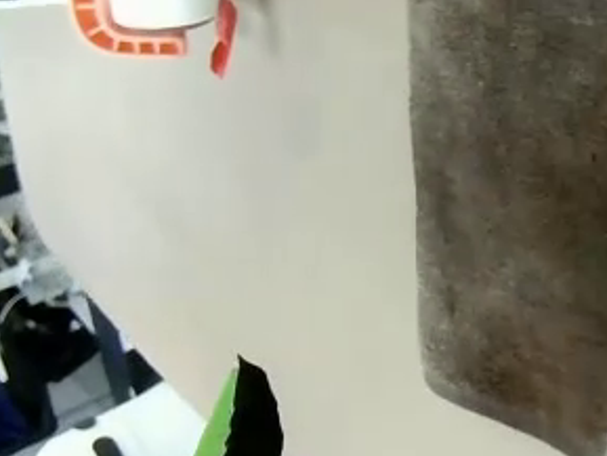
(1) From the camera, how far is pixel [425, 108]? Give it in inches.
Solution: about 9.1in
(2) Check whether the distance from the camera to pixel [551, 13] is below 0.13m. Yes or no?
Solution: no
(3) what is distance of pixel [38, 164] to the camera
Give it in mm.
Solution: about 688mm
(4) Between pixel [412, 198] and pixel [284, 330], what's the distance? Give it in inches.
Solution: about 5.7in
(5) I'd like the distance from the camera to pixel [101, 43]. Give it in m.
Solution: about 0.302m
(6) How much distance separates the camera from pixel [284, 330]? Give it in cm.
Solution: about 39.3cm
